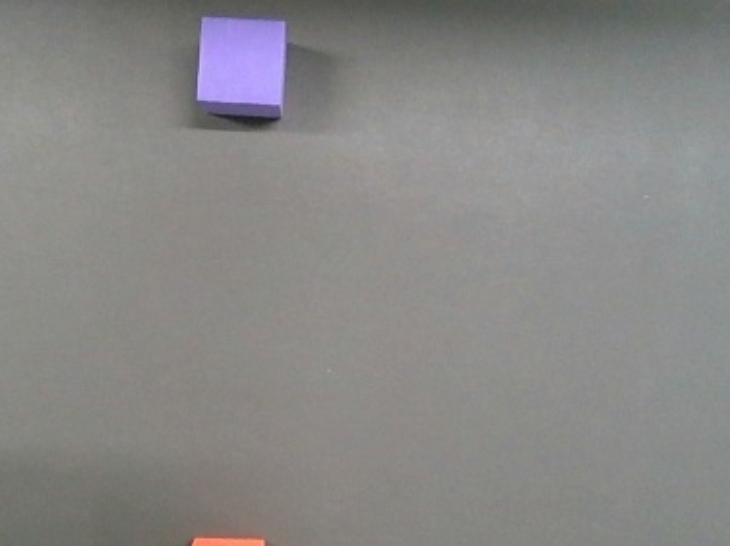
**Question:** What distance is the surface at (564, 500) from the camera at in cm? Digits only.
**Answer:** 63.3

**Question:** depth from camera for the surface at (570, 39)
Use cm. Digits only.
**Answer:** 61.6

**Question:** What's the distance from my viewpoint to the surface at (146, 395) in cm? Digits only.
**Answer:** 60.1

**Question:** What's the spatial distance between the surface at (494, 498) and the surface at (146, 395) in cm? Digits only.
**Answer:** 30.1

